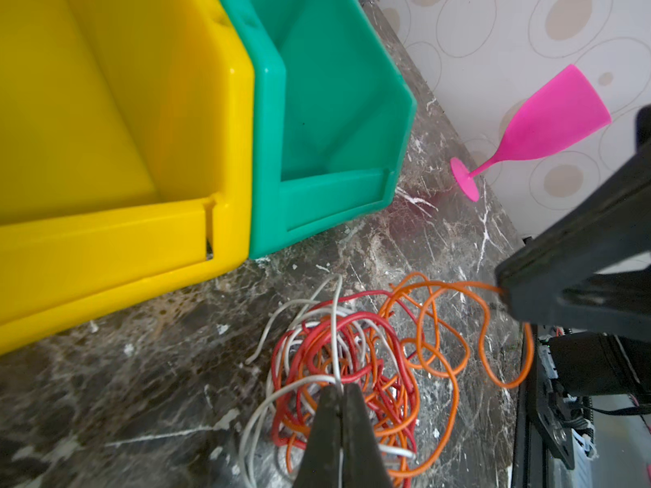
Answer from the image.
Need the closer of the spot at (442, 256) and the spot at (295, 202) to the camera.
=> The spot at (295, 202)
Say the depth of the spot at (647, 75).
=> About 15.5in
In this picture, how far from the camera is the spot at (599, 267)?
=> About 3.1in
